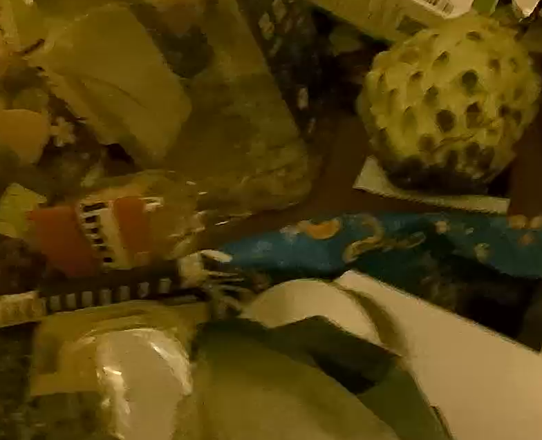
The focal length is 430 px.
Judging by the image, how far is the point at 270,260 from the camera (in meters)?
0.159

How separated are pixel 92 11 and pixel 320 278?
0.152 metres

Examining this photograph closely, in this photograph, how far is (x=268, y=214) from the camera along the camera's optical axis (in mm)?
203

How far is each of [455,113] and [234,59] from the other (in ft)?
0.316

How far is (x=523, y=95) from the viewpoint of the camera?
0.145 metres

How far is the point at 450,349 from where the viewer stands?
12.9 centimetres

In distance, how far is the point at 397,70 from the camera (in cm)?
16.3

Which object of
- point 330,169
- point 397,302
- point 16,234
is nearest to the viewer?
point 397,302

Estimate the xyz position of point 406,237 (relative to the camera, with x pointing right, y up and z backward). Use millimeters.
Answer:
(49, -5, -148)

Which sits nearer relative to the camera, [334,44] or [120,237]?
[120,237]

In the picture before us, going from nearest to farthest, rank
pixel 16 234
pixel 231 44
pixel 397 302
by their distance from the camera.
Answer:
pixel 397 302 < pixel 231 44 < pixel 16 234

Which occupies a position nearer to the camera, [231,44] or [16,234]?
[231,44]

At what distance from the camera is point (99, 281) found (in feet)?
0.599

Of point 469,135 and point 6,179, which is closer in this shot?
point 469,135

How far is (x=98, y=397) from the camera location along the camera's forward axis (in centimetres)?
18.3

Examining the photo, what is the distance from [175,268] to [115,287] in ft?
0.105

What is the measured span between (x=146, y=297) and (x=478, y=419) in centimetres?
14.1

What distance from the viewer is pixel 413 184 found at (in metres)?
0.173

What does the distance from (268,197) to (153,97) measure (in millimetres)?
76

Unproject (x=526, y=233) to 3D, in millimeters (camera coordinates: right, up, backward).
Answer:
(85, -1, -125)

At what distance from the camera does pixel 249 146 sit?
7.98 inches

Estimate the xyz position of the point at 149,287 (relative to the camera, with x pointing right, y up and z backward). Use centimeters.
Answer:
(-5.2, -2.7, -17.4)

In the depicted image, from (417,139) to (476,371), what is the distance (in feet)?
0.292
